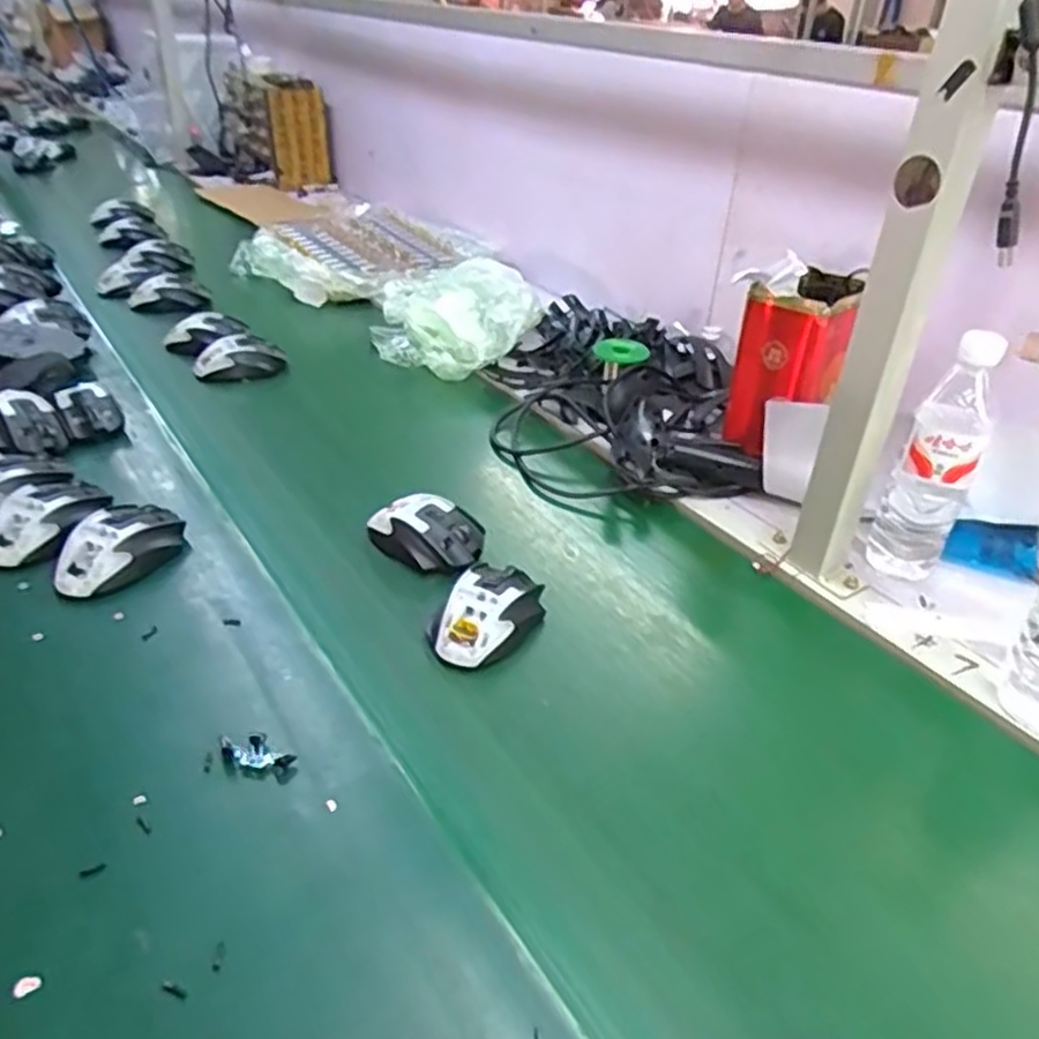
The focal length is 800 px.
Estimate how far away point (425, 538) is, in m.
0.728
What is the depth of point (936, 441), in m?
0.669
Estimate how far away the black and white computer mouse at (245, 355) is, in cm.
106.5
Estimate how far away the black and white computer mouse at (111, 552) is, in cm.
69.4
